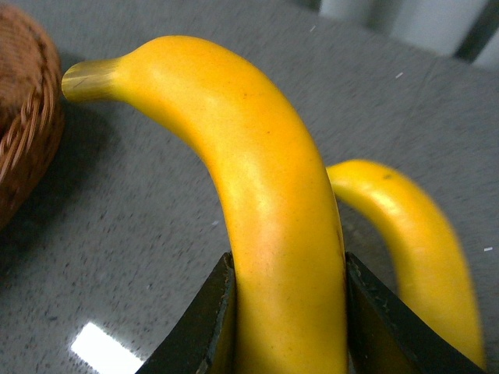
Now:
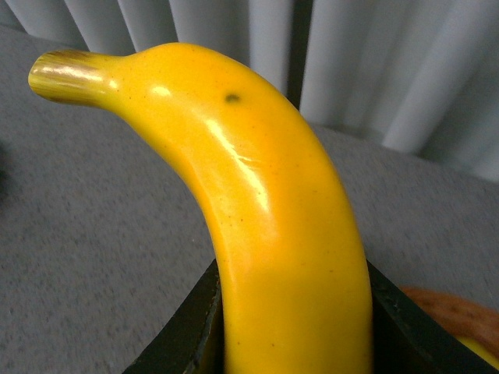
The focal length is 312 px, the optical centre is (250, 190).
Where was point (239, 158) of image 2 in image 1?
moved
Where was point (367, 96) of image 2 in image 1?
out of view
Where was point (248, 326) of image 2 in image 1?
moved
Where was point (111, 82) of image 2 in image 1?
moved
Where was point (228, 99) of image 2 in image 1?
moved
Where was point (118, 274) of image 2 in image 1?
hidden
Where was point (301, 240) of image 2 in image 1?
moved
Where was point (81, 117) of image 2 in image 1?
hidden
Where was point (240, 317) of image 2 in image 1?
moved
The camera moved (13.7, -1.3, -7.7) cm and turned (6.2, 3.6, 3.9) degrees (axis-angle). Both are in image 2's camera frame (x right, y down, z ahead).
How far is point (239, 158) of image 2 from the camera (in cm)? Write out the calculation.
Match in image 1: it moved, so can't triangulate
Depth by eye ≈ 7.0 cm
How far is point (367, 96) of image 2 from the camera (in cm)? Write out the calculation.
Match in image 1: out of view, so can't triangulate
Depth by eye ≈ 38.8 cm
